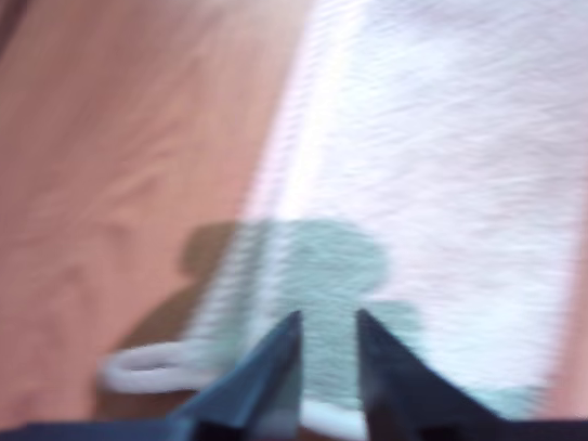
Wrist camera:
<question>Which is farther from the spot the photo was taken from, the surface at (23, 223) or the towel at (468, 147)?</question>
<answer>The surface at (23, 223).</answer>
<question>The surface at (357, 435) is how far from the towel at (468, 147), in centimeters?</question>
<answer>About 13.9 cm.</answer>
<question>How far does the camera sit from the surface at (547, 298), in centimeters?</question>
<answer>About 20.7 cm.</answer>
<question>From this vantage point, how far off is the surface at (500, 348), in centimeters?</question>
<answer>About 20.5 cm.</answer>
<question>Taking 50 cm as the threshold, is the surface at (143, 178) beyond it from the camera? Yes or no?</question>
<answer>No.</answer>
